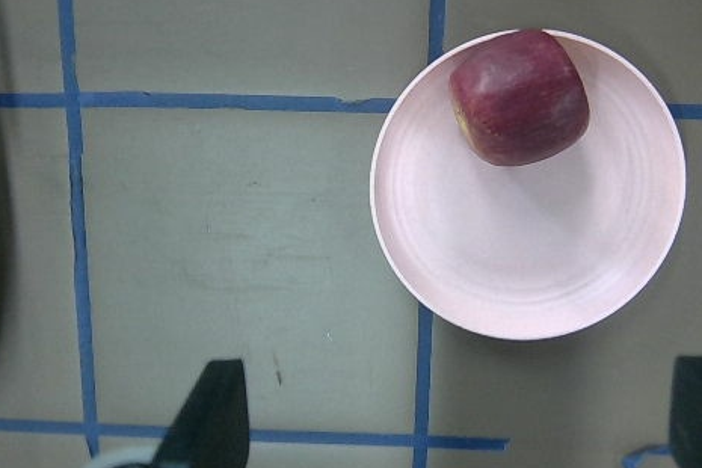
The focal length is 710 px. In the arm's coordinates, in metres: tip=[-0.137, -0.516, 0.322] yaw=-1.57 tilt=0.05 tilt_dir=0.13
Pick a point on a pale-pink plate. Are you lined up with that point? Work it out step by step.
Pale-pink plate: pixel (526, 252)
Spot straight below the gripper: (438, 192)
Offset right in the image ≈ 0.058 m
Offset up in the image ≈ -0.043 m
Image right, in the arm's axes = (cos(yaw), sin(yaw)) = (cos(-1.57), sin(-1.57)) = (0.001, -1.000)
Image up, in the arm's axes = (-sin(yaw), cos(yaw)) = (1.000, 0.001)
Move = offset right × image right + offset up × image up = 0.058 × (0.001, -1.000) + (-0.043) × (1.000, 0.001) = (-0.043, -0.058) m
New position = tip + move = (-0.137, -0.516) + (-0.043, -0.058) = (-0.180, -0.574) m
Distance to move = √((-0.043)² + (-0.058)²) = 0.072 m
Lined up (within 0.02 m)? 0.072 ≥ 0.02, so no
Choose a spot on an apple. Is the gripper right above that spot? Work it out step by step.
Apple: pixel (520, 103)
Spot straight below the gripper: (438, 192)
Offset right in the image ≈ 0.043 m
Offset up in the image ≈ 0.057 m
Image right, in the arm's axes = (cos(yaw), sin(yaw)) = (cos(-1.57), sin(-1.57)) = (0.001, -1.000)
Image up, in the arm's axes = (-sin(yaw), cos(yaw)) = (1.000, 0.001)
Move = offset right × image right + offset up × image up = 0.043 × (0.001, -1.000) + 0.057 × (1.000, 0.001) = (0.057, -0.043) m
New position = tip + move = (-0.137, -0.516) + (0.057, -0.043) = (-0.080, -0.559) m
Distance to move = √(0.057² + (-0.043)²) = 0.071 m
Lined up (within 0.02 m)? 0.071 ≥ 0.02, so no
